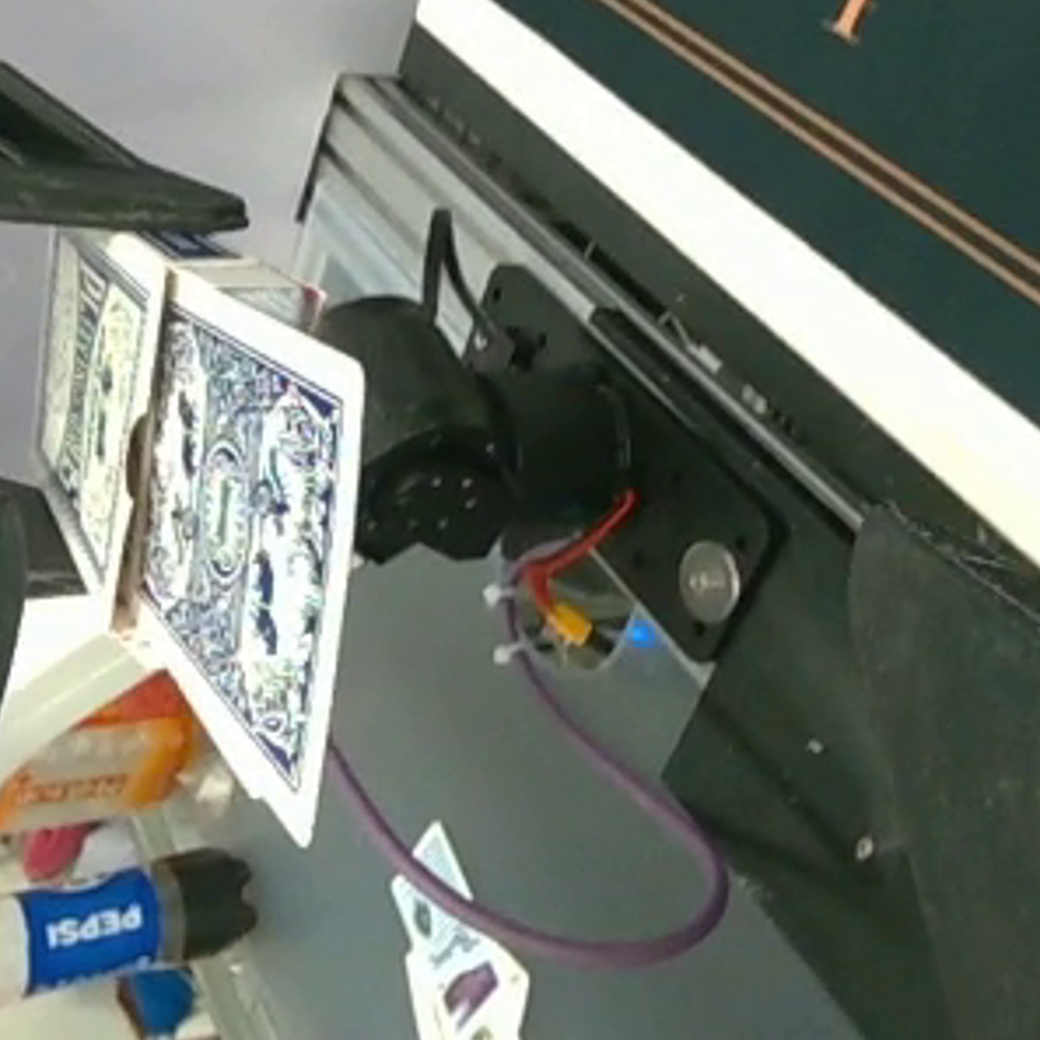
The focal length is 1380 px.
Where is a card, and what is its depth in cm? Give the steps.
Pixel: (257, 407)
Endpoints: (230, 766), (266, 319)
Apparent size = √((266 − 230)² + (766 − 319)²) = 448 px
Physical size ≈ 6.5 cm
Depth = focal length × physical size / apparent size = 1380 × 6.5 / 448 = 20.0 cm
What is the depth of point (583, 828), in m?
0.587
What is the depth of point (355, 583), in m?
0.748
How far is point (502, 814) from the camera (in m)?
0.633
